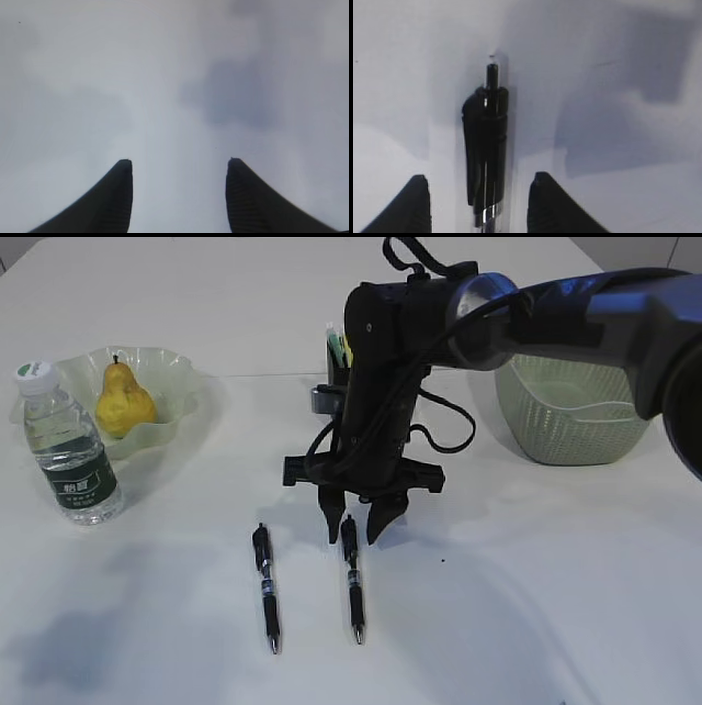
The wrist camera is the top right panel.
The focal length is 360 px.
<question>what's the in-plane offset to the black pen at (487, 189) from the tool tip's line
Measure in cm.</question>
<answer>right: 0.4 cm, down: 0.8 cm</answer>
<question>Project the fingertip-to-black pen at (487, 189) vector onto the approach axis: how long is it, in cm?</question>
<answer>roughly 0.8 cm</answer>
